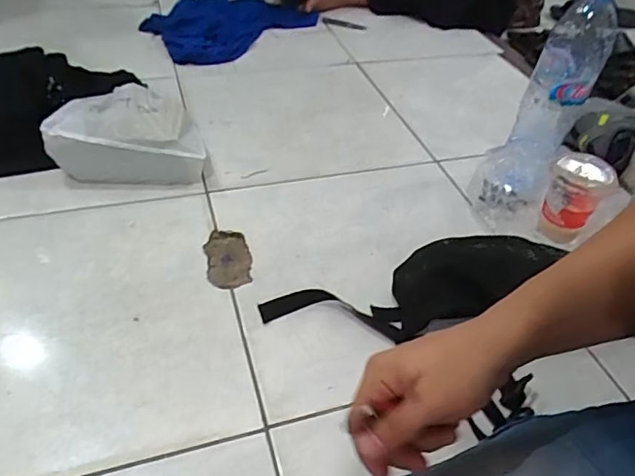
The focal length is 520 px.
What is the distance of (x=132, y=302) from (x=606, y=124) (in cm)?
79.5

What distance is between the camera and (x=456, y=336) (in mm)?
347

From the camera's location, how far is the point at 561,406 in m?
0.580

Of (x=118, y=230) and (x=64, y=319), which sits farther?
(x=118, y=230)

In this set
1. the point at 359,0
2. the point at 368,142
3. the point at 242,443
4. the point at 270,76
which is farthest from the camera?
the point at 359,0

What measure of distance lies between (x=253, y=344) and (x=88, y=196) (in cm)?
36.0

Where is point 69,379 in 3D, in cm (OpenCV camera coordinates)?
(-26.2, 14.9, 55.5)

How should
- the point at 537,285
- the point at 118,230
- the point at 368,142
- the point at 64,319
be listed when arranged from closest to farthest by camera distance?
the point at 537,285, the point at 64,319, the point at 118,230, the point at 368,142

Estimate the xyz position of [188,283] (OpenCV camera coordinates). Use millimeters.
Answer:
(-162, 57, 658)

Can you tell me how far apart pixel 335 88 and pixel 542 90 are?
0.431 meters

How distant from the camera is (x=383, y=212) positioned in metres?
0.798

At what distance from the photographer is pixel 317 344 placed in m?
0.606

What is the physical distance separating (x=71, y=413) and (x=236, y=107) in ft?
2.035

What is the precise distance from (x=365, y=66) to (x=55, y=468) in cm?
96.3

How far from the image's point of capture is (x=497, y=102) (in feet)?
3.528

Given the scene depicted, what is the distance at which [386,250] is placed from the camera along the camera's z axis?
2.376 ft

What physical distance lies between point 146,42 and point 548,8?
3.921ft

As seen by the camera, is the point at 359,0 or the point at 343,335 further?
the point at 359,0

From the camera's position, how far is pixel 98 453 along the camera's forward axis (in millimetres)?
504

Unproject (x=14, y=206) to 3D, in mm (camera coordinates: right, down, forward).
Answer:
(-434, -46, 756)

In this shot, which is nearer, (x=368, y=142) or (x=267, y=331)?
(x=267, y=331)

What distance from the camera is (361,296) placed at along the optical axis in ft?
2.156

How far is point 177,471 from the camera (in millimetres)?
494
